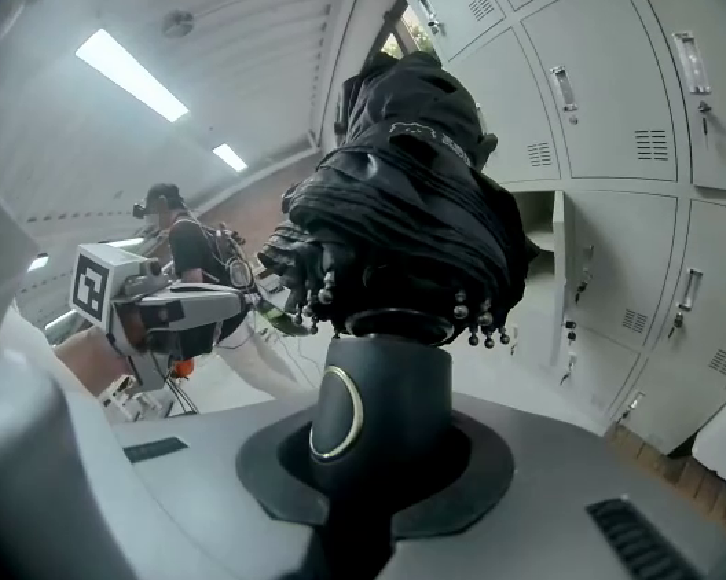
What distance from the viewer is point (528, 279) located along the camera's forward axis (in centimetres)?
76.2

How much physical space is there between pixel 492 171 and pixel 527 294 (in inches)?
20.45

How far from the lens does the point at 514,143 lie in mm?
432

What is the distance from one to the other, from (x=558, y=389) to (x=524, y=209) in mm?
852

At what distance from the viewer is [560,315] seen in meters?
0.358

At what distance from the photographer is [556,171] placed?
0.364 metres

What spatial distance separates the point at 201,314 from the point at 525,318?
3.377 feet

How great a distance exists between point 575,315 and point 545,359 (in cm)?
34.1

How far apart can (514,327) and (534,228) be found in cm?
47.3

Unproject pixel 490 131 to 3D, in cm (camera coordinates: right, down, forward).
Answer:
(39.4, -50.8, 48.1)

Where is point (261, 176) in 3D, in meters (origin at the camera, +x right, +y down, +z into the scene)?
(-2.263, -2.433, 4.020)

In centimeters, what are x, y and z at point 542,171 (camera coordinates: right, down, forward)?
(49.7, -33.4, 40.3)

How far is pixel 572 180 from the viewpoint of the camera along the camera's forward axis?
33.4 centimetres

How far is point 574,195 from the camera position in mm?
351

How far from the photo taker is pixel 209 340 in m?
0.220

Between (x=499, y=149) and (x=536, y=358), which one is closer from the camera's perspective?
(x=499, y=149)

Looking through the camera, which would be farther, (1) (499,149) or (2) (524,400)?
(2) (524,400)

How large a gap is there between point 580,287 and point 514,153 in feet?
1.535

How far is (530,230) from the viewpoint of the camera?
2.229ft

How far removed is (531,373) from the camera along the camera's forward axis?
0.830m
